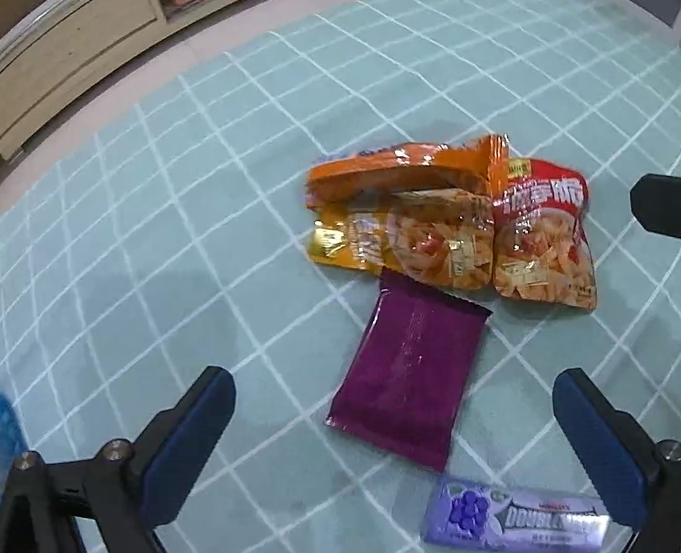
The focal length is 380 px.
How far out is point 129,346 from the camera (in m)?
0.192

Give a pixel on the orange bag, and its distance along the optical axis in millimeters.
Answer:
[403, 209], 198 millimeters

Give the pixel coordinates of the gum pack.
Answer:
(515, 519)

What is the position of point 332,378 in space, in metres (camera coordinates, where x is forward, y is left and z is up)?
(0.170, 0.004, -0.047)

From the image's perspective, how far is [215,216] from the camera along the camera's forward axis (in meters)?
0.218

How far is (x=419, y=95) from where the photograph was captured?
24.8 cm

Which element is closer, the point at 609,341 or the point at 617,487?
the point at 617,487

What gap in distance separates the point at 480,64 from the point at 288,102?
0.522 ft

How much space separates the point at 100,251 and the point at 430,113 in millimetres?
249

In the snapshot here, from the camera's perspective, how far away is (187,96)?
0.914 ft

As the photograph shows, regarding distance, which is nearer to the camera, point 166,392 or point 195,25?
point 166,392

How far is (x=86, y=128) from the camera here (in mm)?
954

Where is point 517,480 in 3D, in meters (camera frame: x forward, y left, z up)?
(0.137, -0.075, -0.093)

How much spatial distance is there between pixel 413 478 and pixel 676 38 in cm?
170.2

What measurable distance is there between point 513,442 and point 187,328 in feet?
0.560

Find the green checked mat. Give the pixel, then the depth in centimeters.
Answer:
(151, 239), 21.8 centimeters

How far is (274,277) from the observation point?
195mm

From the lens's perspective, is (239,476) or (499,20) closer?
(239,476)

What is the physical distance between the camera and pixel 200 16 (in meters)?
1.059

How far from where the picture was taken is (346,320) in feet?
0.597

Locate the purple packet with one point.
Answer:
(410, 374)
